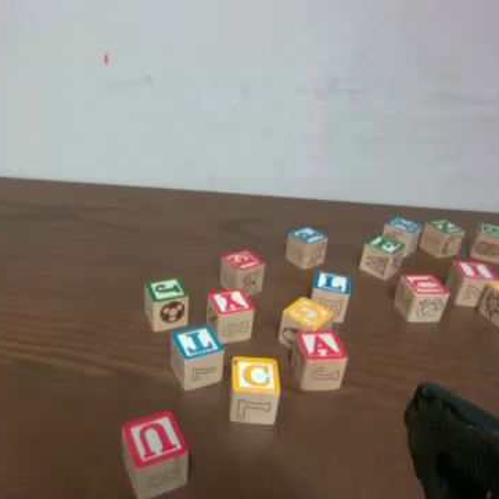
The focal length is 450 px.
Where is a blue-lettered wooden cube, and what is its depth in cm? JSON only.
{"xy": [198, 348], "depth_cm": 31.1}
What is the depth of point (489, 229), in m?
0.476
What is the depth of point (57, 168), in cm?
64.4
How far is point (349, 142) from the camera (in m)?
0.570
